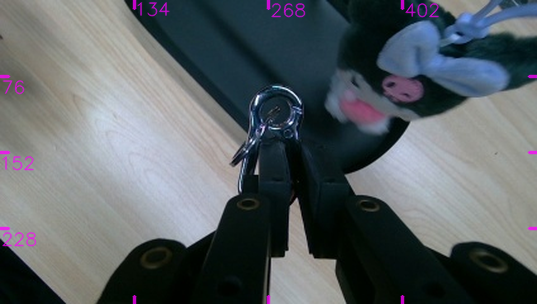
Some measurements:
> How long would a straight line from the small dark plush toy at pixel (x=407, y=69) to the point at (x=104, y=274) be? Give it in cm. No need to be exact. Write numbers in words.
Twenty-nine centimetres.
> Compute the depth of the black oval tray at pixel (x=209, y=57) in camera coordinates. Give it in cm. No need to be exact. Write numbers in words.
Twenty-five centimetres.
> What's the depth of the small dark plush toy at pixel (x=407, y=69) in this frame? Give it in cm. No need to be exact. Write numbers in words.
Twelve centimetres.
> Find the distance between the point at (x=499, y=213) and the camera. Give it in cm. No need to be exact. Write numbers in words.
Twenty-six centimetres.
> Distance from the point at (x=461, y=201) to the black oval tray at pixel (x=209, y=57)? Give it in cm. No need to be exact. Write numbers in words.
Twenty-seven centimetres.
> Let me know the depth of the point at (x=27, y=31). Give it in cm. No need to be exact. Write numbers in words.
Twenty-five centimetres.
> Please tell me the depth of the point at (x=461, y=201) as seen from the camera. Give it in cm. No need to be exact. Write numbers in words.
Twenty-six centimetres.
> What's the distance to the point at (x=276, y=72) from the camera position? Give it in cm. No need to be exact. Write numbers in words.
Twenty-five centimetres.
